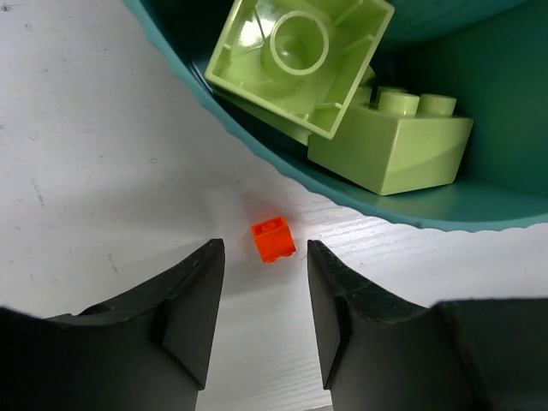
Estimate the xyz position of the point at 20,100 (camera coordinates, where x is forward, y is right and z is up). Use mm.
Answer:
(130, -100, 43)

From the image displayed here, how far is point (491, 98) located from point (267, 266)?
4.48 inches

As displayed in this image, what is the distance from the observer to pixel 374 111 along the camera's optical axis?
0.08 meters

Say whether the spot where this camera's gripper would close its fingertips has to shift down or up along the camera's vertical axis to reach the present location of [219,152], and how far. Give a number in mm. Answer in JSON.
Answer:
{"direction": "up", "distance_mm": 41}

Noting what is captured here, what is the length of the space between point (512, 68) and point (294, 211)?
0.10 metres

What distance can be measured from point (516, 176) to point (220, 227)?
11.3 centimetres

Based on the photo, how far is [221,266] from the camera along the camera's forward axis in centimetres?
14.3

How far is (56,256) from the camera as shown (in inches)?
5.79

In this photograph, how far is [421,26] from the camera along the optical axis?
0.275 feet

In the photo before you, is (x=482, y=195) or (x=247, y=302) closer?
(x=482, y=195)

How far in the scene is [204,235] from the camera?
15.5 cm

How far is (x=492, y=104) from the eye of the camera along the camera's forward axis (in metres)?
0.08

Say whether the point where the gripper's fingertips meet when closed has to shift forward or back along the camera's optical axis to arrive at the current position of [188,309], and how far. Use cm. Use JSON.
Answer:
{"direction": "back", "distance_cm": 5.7}

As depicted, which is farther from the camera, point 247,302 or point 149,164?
point 247,302

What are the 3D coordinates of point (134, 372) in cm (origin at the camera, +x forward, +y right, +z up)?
(6.1, -2.6, -3.0)

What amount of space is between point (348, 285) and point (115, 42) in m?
0.12

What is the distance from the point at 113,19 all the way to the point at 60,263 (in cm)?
10.5

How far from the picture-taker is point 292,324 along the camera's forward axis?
174 mm

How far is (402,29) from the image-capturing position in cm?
8.7

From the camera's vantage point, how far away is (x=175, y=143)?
5.61 inches

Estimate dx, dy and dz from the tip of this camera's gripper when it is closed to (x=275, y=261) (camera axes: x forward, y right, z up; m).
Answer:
(0.014, 0.005, -0.009)

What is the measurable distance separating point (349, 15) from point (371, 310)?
6.7 centimetres

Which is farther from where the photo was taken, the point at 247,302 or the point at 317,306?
the point at 247,302

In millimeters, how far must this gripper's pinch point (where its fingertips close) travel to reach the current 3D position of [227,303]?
38

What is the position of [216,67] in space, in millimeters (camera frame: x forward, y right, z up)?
(70, -13, 30)

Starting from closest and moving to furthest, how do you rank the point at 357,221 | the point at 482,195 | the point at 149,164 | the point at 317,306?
the point at 482,195, the point at 317,306, the point at 149,164, the point at 357,221

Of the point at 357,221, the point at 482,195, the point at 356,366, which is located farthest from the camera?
the point at 357,221
